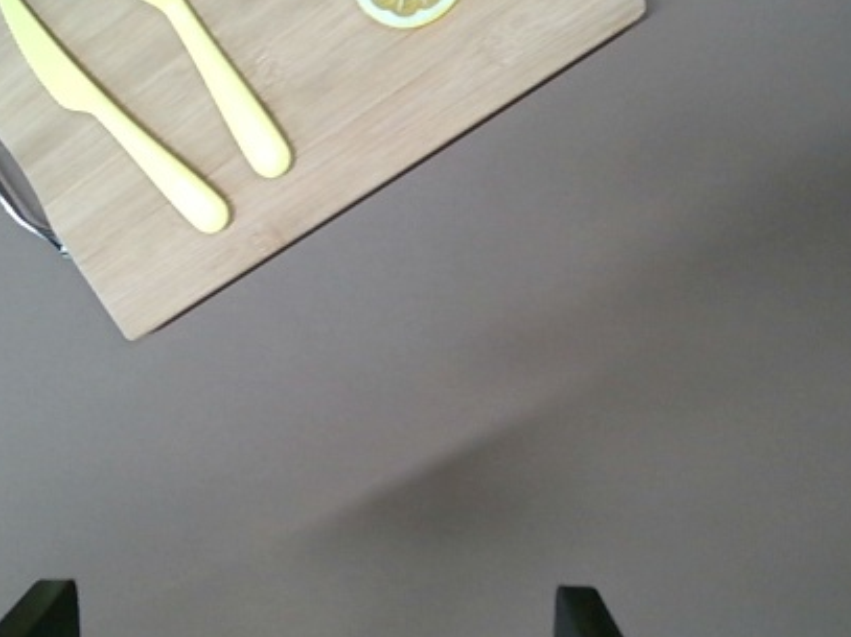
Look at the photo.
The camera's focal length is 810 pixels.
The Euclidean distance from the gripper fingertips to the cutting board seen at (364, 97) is 11.9 in.
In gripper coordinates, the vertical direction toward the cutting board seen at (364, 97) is up.
